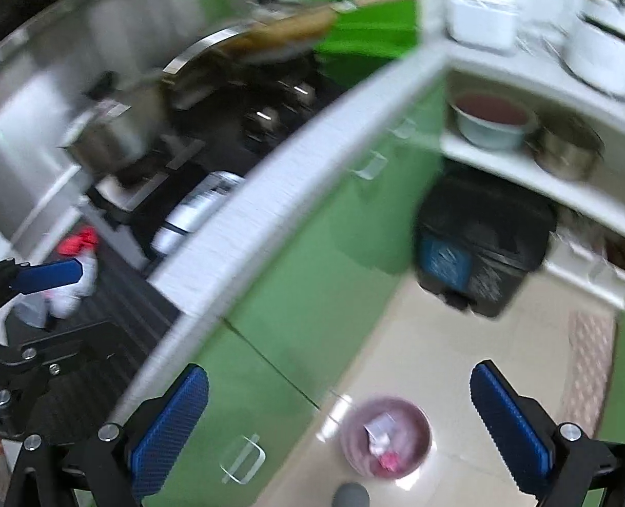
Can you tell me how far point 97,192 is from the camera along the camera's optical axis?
1.756 ft

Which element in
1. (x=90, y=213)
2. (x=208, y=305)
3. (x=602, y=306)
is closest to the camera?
(x=208, y=305)

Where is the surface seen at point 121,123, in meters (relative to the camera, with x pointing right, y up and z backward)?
(-0.281, 0.194, -0.373)

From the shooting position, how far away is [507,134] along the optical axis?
31.66 inches

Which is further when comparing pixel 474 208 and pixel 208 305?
pixel 474 208

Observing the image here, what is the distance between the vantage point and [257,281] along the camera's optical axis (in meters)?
0.40

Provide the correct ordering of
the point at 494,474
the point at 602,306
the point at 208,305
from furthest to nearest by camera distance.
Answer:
the point at 602,306 → the point at 494,474 → the point at 208,305

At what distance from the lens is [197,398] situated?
9.5cm

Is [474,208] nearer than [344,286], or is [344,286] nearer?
[344,286]

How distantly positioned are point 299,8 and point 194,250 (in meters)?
0.52

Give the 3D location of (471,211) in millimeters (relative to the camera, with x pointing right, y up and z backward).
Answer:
(469, 133, -852)

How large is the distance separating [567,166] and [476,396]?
105.3 centimetres

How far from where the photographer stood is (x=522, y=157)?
2.873ft

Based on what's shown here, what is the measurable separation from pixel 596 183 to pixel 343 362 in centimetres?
107.9

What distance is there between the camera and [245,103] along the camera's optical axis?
60.8 centimetres

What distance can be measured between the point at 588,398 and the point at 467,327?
571 millimetres

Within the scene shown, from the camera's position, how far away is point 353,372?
39.36 inches

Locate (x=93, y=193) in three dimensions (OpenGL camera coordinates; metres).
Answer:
(-0.463, 0.136, -0.542)

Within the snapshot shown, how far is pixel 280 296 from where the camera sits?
46.7 centimetres

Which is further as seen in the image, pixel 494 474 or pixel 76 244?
pixel 494 474

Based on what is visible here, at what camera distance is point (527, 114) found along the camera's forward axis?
83.0cm

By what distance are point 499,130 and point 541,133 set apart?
179 millimetres

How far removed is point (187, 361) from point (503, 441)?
33.1cm
